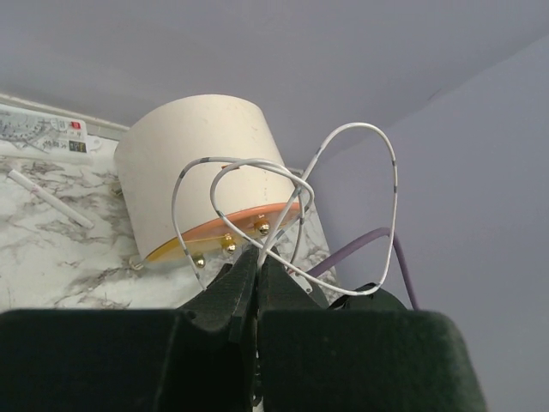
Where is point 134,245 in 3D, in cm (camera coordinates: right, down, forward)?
(-23.1, 5.6, 54.1)

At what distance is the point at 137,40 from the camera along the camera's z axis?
1.489ft

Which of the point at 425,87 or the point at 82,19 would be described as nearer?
the point at 82,19

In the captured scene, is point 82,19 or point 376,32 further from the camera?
point 376,32

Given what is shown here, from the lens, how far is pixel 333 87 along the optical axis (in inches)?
26.32

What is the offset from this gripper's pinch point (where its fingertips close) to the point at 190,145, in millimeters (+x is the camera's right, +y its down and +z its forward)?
(-100, -98, 261)

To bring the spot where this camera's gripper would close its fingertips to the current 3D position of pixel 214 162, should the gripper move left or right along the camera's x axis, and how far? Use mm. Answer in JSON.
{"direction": "left", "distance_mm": 68}

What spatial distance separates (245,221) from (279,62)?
300 millimetres

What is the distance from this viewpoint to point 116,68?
48.8cm

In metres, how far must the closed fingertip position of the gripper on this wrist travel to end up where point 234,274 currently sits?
0.044

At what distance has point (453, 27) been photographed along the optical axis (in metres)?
0.592

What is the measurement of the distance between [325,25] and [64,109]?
1.434 feet

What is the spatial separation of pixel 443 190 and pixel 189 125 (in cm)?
65.3

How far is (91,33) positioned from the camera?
1.400 ft

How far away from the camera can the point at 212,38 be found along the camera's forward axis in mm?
480

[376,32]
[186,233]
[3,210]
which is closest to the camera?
[186,233]

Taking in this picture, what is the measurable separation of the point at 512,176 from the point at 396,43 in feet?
1.299

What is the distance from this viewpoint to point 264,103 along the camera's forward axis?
0.663 m

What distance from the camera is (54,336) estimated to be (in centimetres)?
3.2

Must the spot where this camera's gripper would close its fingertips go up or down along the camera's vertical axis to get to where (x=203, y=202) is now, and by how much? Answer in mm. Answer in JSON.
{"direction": "up", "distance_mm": 28}

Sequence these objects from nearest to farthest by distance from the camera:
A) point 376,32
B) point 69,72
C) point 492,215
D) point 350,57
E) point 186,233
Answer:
point 186,233
point 69,72
point 376,32
point 350,57
point 492,215

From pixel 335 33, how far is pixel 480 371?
0.764 metres

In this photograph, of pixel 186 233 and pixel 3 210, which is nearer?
pixel 186 233

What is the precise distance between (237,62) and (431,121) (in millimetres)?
547

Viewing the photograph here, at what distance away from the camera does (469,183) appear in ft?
2.555

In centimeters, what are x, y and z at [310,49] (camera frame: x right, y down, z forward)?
(5.5, -26.5, 55.1)

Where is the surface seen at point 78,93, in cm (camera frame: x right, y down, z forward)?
(-30.9, -18.2, 51.6)
